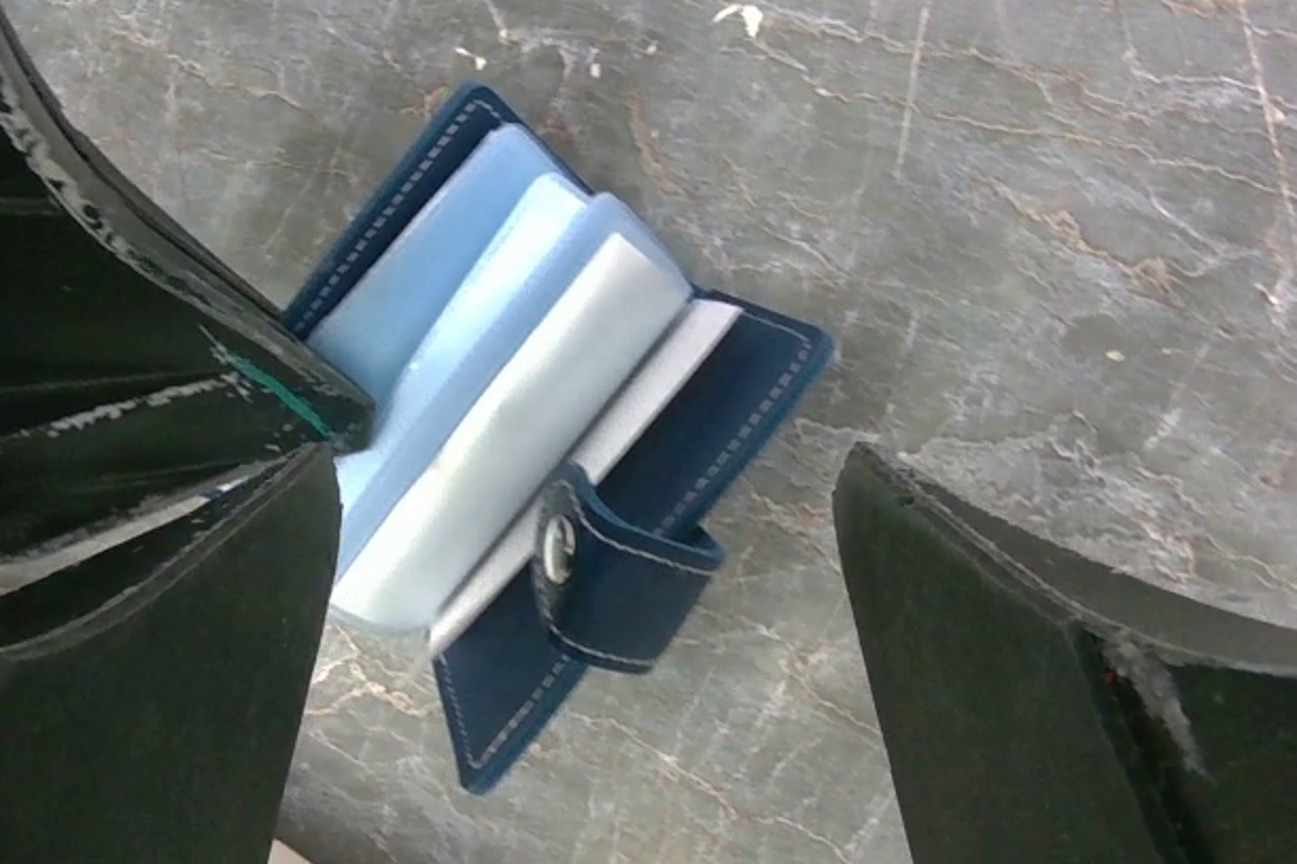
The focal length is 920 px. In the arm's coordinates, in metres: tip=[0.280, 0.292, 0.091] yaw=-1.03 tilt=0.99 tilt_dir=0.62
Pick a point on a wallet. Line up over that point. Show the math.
Wallet: pixel (584, 385)
Spot straight below the gripper: (604, 459)
Offset right in the picture ≈ -0.003 m
Offset up in the picture ≈ 0.014 m
Picture right, in the arm's axes = (cos(yaw), sin(yaw)) = (cos(-1.03), sin(-1.03)) = (0.515, -0.857)
Picture up, in the arm's axes = (-sin(yaw), cos(yaw)) = (0.857, 0.515)
Move = offset right × picture right + offset up × picture up = -0.003 × (0.515, -0.857) + 0.014 × (0.857, 0.515) = (0.010, 0.010) m
Target = tip + move = (0.280, 0.292) + (0.010, 0.010) = (0.290, 0.302) m
Distance to move = √(0.010² + 0.010²) = 0.014 m
Lined up to begin with (within 0.02 m)? 0.014 < 0.02, so yes
